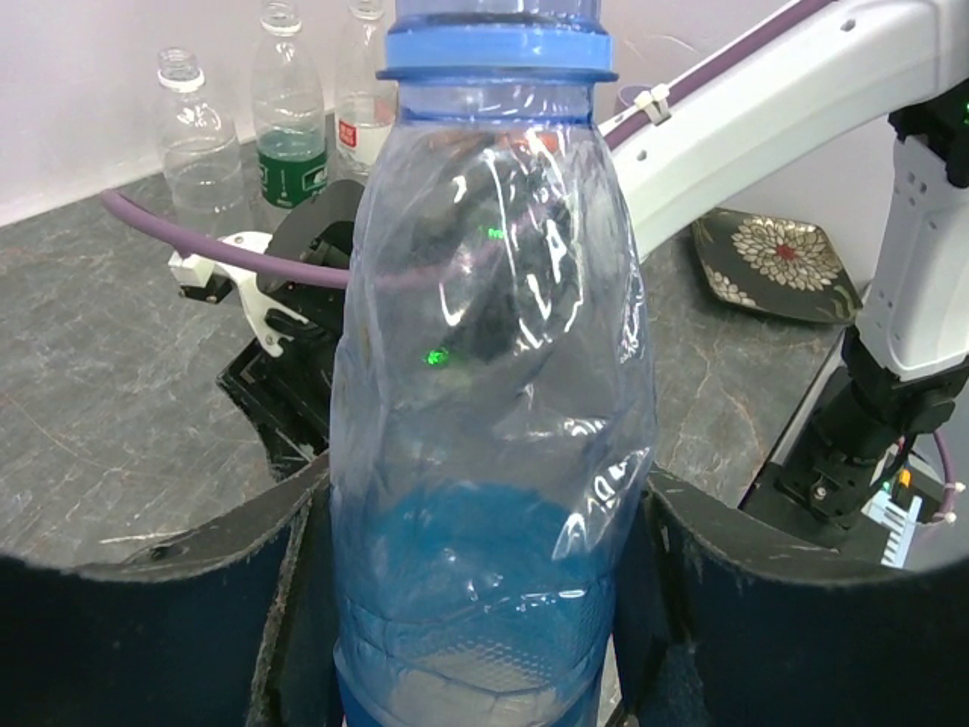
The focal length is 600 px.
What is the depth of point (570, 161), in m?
0.078
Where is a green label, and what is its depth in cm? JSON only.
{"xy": [291, 182], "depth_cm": 57.0}
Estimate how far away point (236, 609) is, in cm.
6.5
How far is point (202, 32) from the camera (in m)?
0.661
